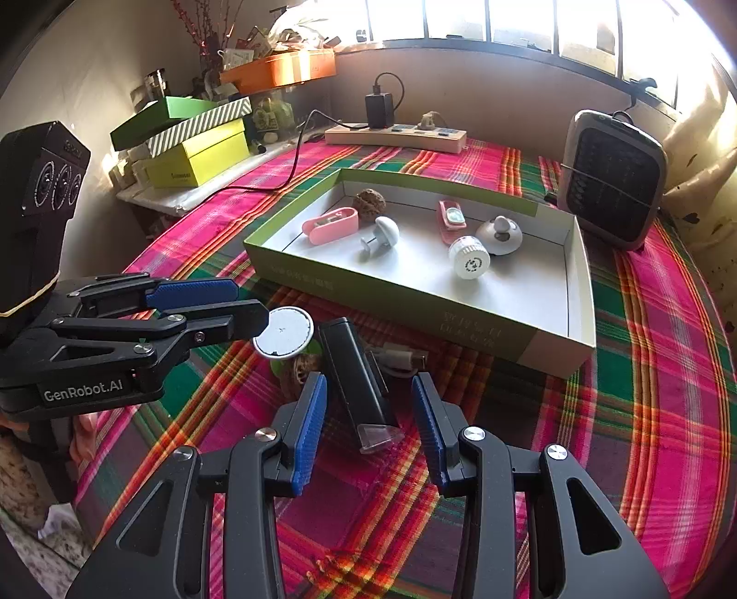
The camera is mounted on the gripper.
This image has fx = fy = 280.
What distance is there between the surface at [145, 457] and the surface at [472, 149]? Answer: about 559 millimeters
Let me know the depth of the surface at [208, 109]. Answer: about 416 millimeters
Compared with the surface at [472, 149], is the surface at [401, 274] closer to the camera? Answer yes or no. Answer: yes
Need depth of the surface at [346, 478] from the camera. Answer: about 120 millimeters
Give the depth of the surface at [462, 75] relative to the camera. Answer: about 406 millimeters
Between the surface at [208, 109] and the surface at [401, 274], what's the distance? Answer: about 569 millimeters
